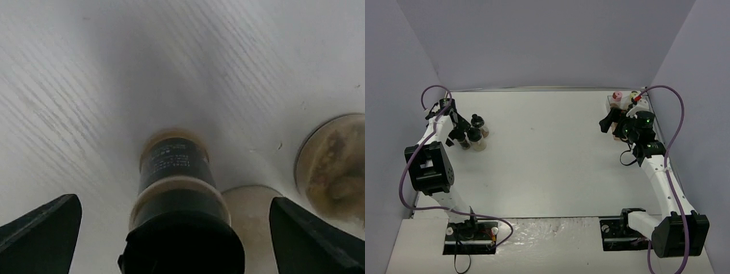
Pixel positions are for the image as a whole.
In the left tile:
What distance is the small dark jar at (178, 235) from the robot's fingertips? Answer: 0.03 metres
